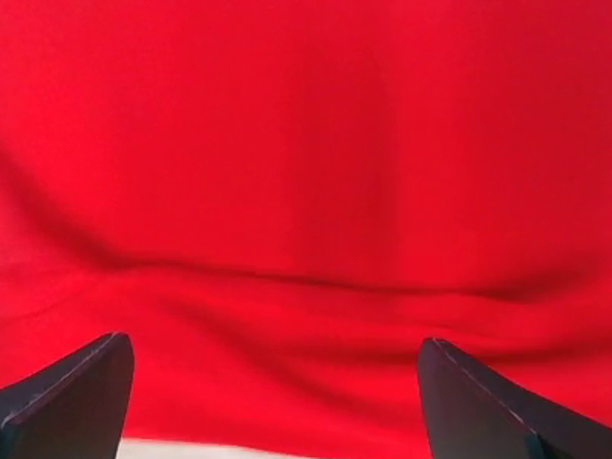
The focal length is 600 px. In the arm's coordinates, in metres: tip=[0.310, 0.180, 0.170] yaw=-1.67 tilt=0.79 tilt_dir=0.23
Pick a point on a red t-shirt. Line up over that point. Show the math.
Red t-shirt: at (285, 149)
Where the gripper would land: (373, 276)
Error right in the image ≈ -0.044 m
Error up in the image ≈ 0.062 m
Image right, in the arm's axes = (cos(yaw), sin(yaw)) = (cos(-1.67), sin(-1.67)) = (-0.099, -0.995)
Image up, in the arm's axes = (-sin(yaw), cos(yaw)) = (0.995, -0.099)
Move = error right × image right + error up × image up = -0.044 × (-0.099, -0.995) + 0.062 × (0.995, -0.099) = (0.066, 0.038) m
New position = tip + move = (0.310, 0.180) + (0.066, 0.038) = (0.376, 0.218) m
Distance to move = √(0.066² + 0.038²) = 0.076 m
Lined up before moving (within 0.02 m)? 0.076 ≥ 0.02, so no
